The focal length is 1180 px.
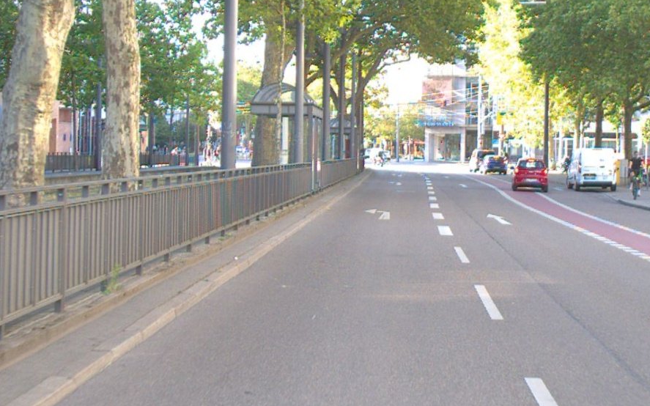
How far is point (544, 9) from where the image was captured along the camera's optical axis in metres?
64.8

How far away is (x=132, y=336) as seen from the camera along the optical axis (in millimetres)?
9756

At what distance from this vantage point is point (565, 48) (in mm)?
63291

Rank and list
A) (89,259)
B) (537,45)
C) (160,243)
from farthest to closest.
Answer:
1. (537,45)
2. (160,243)
3. (89,259)

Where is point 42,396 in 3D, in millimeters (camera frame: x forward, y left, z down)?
(7430, 1731, 1128)

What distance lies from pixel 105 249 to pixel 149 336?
1.23m

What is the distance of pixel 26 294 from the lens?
8.40 m

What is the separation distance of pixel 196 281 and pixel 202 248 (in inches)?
125

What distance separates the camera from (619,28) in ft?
195

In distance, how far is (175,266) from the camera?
14.0m

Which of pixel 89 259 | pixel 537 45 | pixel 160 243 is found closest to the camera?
pixel 89 259

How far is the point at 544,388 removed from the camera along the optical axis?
830 cm

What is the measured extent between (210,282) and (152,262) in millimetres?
982

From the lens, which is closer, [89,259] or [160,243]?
[89,259]

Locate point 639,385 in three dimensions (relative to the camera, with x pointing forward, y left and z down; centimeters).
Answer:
(838, -224, 124)

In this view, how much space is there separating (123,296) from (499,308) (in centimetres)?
397

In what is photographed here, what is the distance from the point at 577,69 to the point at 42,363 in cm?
7078

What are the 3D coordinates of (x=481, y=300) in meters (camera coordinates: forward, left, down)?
(13.11, -1.74, 1.03)

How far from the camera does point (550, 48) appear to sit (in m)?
65.0

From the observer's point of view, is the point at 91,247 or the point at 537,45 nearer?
the point at 91,247

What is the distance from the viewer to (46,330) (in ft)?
29.7

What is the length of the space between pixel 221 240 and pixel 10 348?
10.0 m

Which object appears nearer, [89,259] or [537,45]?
[89,259]
